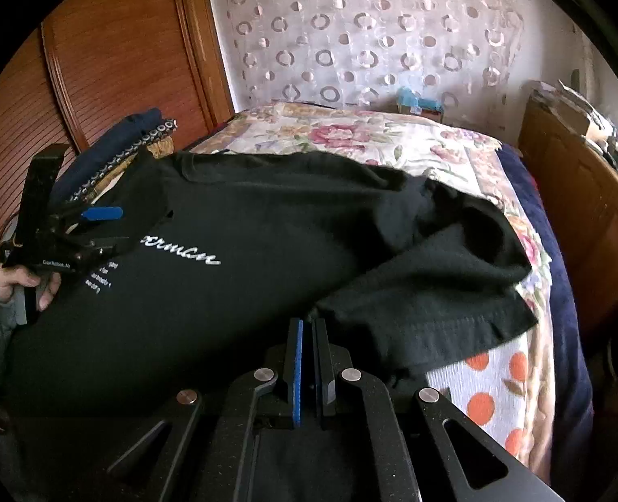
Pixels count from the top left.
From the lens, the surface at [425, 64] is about 126.1 cm away.
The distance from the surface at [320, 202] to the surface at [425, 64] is 181.9 cm.
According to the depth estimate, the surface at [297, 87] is 168.8 cm from the camera.
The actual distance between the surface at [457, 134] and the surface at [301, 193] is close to 109.5 cm.
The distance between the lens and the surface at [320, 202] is 20.9 cm.
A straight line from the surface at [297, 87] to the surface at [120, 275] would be 201.0 cm long.
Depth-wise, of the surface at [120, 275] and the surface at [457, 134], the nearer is the surface at [120, 275].
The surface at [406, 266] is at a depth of 14.6 cm.
